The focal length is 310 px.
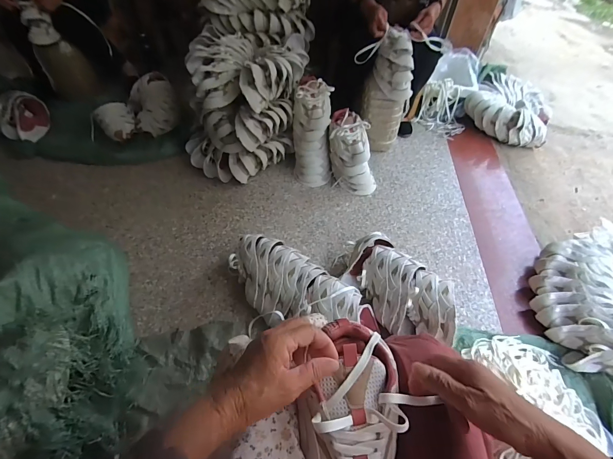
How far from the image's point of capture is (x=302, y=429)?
0.36 m

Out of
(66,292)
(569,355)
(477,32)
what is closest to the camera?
(66,292)

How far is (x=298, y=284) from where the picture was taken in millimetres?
824

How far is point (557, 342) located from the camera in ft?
2.74

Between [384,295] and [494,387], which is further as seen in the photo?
[384,295]

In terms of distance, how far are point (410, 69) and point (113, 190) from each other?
48.83 inches

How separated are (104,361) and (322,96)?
41.74 inches

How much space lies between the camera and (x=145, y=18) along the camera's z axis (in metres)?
1.88

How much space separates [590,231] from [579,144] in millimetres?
777

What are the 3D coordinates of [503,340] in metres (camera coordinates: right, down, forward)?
(0.531, 0.301, 0.827)

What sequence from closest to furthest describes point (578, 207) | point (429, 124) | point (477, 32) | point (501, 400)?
point (501, 400) → point (578, 207) → point (429, 124) → point (477, 32)

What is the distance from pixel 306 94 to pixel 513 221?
918mm

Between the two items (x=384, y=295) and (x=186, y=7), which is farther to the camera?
(x=186, y=7)

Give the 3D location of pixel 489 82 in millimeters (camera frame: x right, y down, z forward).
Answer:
(1001, -809, 1682)

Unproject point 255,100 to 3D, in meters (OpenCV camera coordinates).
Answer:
(-0.176, -0.451, 1.067)

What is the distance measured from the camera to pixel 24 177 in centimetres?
126.5

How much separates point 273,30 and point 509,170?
1.23 m

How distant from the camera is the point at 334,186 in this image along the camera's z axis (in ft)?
4.12

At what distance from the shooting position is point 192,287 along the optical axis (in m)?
0.95

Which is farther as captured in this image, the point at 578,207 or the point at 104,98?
the point at 104,98

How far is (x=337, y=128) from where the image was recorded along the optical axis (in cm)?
117.2

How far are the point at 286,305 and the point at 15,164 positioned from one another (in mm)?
1402

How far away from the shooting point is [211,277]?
3.177ft
